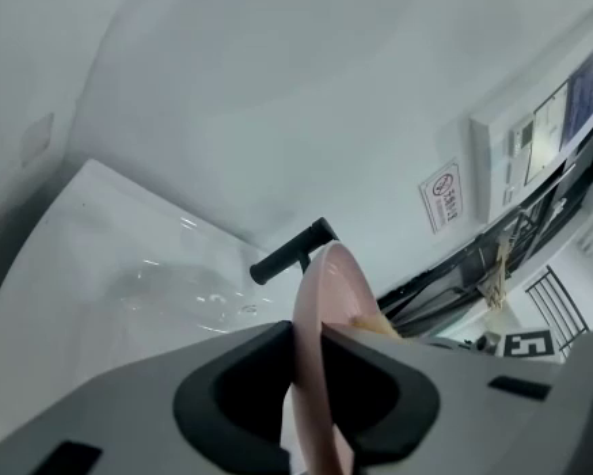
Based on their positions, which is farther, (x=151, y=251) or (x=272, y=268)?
(x=272, y=268)

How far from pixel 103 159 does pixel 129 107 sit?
0.101 metres

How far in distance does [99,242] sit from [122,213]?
0.057 m

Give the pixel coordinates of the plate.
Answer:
[322,314]

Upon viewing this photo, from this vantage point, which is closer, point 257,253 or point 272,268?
point 272,268

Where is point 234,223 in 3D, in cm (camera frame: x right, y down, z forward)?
(-12.3, -2.8, 39.1)

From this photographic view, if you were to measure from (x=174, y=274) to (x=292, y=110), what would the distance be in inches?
11.95

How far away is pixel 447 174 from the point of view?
42.0 centimetres

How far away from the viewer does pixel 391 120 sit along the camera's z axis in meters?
0.303

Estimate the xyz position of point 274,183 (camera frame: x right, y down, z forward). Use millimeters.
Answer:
(-38, -94, 349)

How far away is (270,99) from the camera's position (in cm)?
24.7

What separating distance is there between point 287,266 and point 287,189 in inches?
5.64

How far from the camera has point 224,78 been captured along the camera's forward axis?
210 millimetres

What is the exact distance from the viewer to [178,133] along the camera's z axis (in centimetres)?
24.6

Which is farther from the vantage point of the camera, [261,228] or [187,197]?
[261,228]

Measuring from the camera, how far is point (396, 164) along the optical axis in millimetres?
374

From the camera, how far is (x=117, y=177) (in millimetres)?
243

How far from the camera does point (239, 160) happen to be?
303 millimetres
